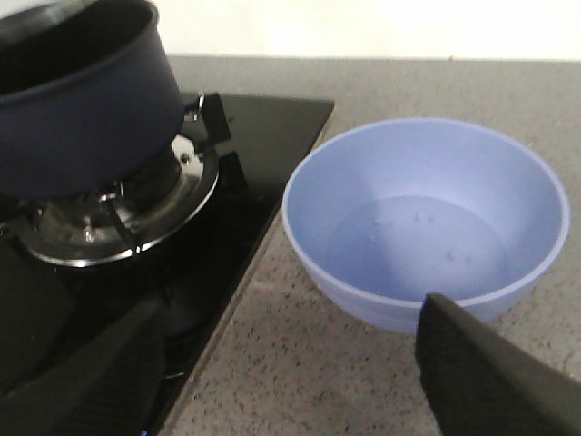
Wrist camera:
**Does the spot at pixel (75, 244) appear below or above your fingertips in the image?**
above

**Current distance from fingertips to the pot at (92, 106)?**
roughly 21.7 cm

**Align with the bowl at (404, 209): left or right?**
right

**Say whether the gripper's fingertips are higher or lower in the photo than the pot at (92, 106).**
lower

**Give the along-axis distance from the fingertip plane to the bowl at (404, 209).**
roughly 19.8 cm

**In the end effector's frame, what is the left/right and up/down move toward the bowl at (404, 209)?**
right by 8.1 cm, down by 4.1 cm

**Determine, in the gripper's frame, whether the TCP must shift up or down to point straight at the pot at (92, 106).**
up

